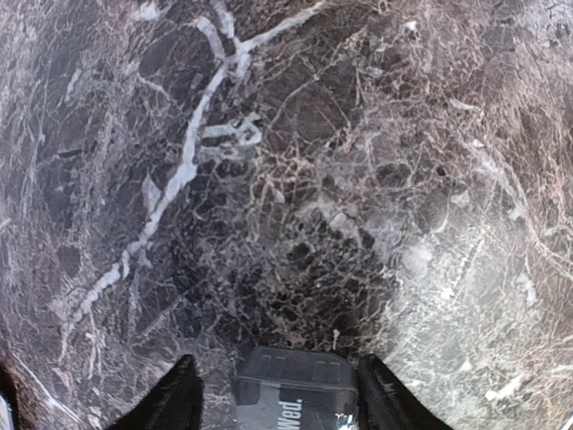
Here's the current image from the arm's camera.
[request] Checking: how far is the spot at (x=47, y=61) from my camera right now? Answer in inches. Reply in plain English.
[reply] 4.3 in, roughly.
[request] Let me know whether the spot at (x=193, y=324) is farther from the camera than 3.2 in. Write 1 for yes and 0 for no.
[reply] 1
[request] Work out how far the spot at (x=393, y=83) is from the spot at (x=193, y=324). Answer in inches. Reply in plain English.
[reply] My estimate is 4.4 in.
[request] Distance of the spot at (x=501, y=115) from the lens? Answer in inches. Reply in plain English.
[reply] Close to 3.2 in.
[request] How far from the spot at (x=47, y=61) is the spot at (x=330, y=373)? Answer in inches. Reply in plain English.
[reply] Close to 7.2 in.
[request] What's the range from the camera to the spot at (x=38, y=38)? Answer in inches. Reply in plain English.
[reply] Its depth is about 4.3 in.
